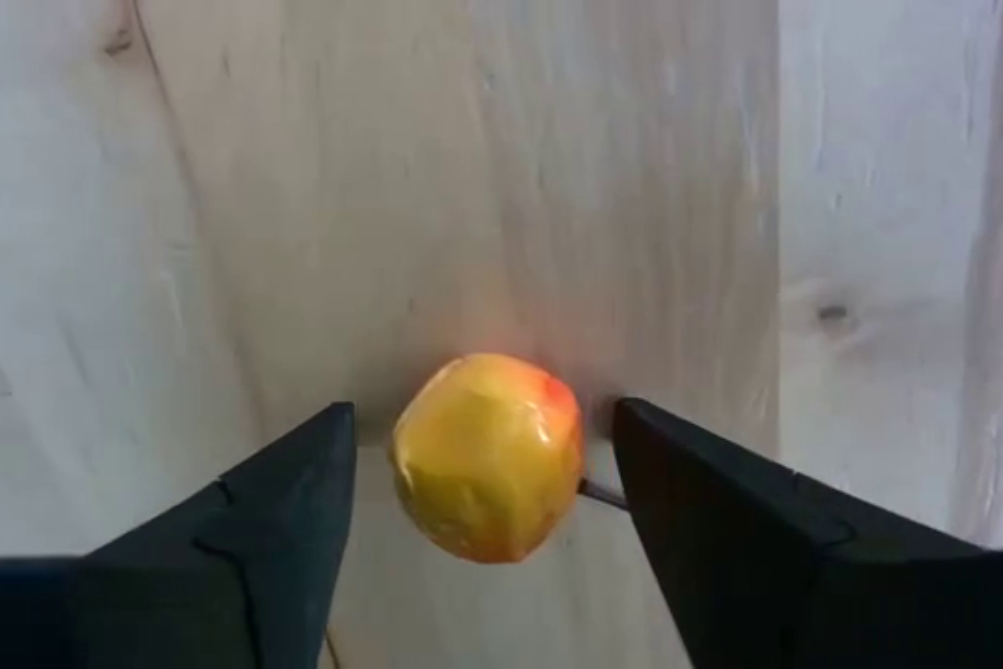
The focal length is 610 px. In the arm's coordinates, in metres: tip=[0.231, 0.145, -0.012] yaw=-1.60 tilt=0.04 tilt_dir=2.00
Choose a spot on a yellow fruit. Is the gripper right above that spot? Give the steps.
Yellow fruit: at (485, 454)
Where the gripper would land: (501, 437)
Offset right in the image: about -0.004 m
Offset up in the image: about 0.009 m, ignoring height (the point only appears below the landing spot because of the viewpoint)
Image right, in the arm's axes = (cos(yaw), sin(yaw)) = (cos(-1.60), sin(-1.60)) = (-0.029, -1.000)
Image up, in the arm's axes = (-sin(yaw), cos(yaw)) = (1.000, -0.029)
Move = offset right * image right + offset up * image up = -0.004 * (-0.029, -1.000) + 0.009 * (1.000, -0.029) = (0.009, 0.004) m
Target = tip + move = (0.231, 0.145) + (0.009, 0.004) = (0.240, 0.149) m
Length of the move = sqrt(0.009^2 + 0.004^2) = 0.010 m
Lined up (within 0.02 m)? 0.010 < 0.02, so yes
